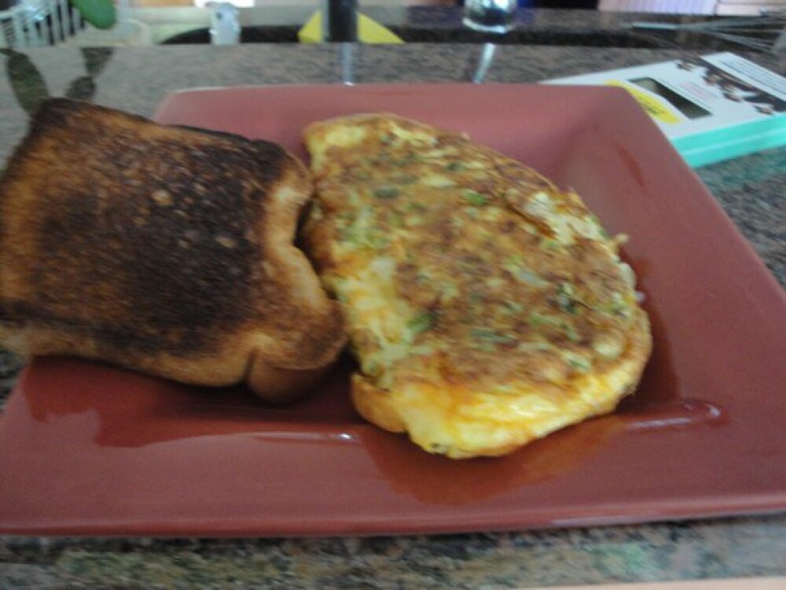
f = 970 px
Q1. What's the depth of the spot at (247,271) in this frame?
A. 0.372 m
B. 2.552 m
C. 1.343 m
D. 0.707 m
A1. A

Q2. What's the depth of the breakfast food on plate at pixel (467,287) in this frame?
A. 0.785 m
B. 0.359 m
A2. B

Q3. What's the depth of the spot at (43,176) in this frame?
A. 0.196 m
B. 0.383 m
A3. B

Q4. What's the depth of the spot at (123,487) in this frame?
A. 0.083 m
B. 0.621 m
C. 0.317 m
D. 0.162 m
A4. C

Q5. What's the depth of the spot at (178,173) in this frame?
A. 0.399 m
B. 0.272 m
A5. A

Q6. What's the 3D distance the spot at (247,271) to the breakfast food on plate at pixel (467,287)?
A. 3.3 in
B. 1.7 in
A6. A

